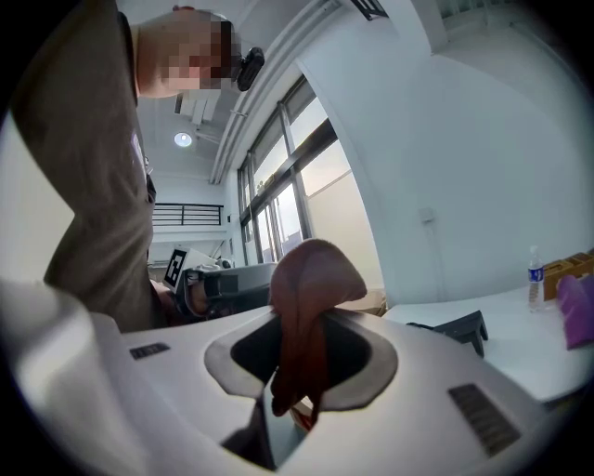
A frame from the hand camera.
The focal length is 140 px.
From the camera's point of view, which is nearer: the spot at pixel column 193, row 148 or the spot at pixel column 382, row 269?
the spot at pixel column 382, row 269
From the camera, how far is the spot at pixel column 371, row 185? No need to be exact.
0.9m
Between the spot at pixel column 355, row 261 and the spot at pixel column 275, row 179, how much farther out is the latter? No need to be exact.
0.9m
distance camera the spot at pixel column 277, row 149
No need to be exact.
2.6m
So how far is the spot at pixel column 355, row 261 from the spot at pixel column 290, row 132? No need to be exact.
2.5m
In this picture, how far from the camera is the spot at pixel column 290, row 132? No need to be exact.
2.3m
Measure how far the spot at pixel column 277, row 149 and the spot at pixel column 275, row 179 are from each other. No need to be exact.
0.9m
